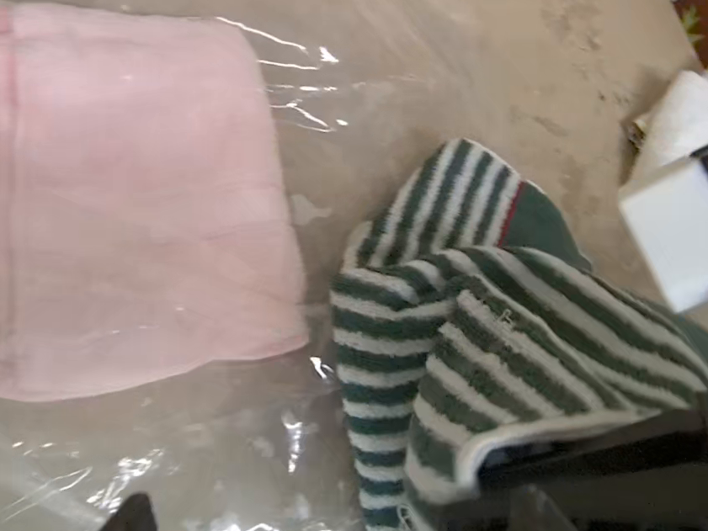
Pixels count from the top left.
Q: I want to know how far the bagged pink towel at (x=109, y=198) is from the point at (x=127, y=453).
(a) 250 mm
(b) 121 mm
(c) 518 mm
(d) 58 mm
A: b
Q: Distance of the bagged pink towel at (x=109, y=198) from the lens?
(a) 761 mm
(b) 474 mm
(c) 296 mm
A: c
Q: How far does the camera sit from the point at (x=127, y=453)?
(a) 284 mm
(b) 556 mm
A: a
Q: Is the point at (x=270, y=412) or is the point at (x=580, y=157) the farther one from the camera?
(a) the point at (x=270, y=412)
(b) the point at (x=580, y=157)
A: b
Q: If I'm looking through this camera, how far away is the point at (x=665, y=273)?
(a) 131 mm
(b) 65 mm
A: a
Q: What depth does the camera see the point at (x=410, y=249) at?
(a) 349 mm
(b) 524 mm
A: a
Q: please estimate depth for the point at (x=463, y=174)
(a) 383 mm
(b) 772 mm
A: a
